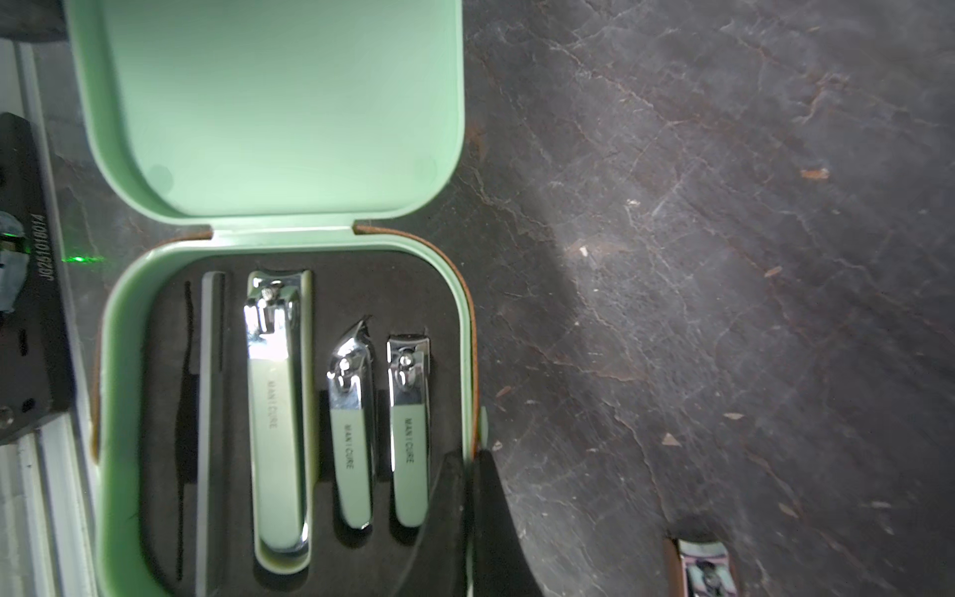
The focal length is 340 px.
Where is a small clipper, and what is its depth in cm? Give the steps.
Position in the image: (409, 349)
Edge pixels: (390, 432), (428, 431)
Apparent size = sqrt((428 - 390)^2 + (432 - 431)^2) = 38 px
Real size: about 1.1 cm
Depth = focal length * real size / apparent size = 340 * 1.1 / 38 = 9.8 cm
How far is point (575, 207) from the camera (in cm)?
14.8
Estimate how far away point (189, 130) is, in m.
0.097
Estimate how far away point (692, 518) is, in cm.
12.7
